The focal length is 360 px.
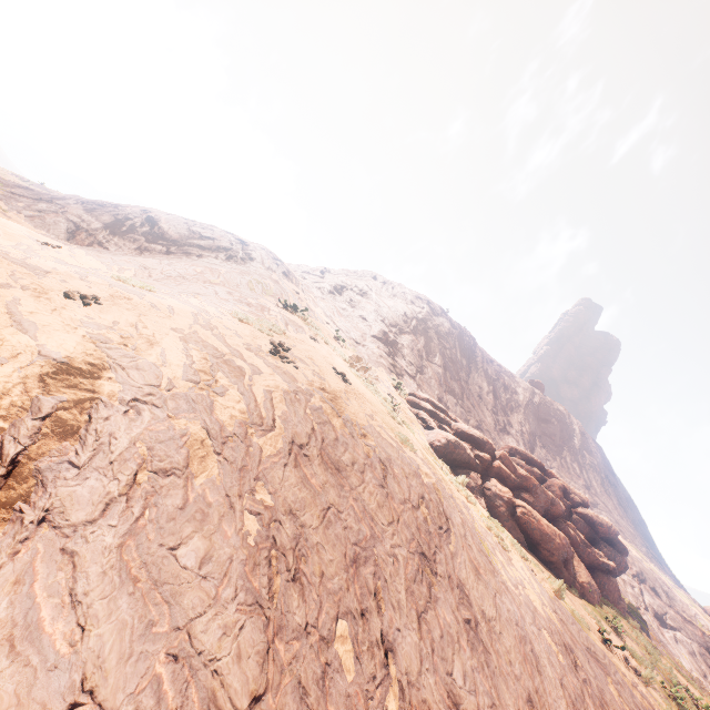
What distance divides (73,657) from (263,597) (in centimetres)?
162

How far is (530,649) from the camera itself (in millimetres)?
6609

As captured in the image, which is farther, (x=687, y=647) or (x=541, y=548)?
(x=687, y=647)

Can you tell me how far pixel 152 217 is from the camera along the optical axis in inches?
880

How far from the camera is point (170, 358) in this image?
4.96 meters

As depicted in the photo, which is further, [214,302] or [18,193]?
[18,193]

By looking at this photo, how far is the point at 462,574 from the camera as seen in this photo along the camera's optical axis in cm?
650

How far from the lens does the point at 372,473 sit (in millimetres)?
6539

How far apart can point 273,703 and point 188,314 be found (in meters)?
6.27

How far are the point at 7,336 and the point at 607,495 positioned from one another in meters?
65.2

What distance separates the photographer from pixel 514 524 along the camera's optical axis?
1412 centimetres

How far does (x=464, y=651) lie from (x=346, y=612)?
98.0 inches

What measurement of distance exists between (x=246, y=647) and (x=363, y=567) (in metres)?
2.05

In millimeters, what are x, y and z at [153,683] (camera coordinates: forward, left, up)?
(2463, 1397, -2282)

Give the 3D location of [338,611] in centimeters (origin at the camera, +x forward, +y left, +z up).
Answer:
(407, 18, -295)

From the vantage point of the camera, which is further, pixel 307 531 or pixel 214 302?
pixel 214 302

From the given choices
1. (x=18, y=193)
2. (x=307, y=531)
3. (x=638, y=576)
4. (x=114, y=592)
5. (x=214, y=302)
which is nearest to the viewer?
(x=114, y=592)

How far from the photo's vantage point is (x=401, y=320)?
3288 cm

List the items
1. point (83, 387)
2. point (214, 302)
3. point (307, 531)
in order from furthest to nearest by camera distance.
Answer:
point (214, 302) > point (307, 531) > point (83, 387)

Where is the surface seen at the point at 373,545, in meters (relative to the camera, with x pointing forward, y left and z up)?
(5.28, -0.27, -2.83)

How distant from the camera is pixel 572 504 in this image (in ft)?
64.9

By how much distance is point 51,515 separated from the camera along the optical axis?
260cm

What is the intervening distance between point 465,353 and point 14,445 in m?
45.2
